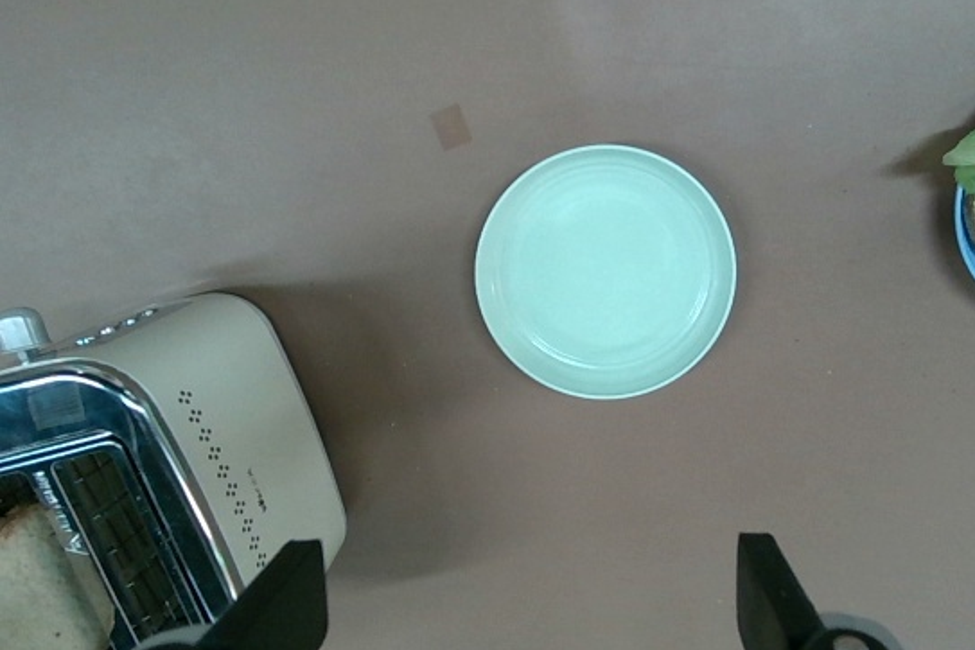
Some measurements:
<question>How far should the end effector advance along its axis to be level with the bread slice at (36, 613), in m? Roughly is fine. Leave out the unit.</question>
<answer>0.22</answer>
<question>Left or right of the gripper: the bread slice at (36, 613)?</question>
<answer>left</answer>
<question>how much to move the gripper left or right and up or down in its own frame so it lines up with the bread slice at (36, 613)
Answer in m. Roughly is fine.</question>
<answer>left: 0.30 and down: 0.15</answer>
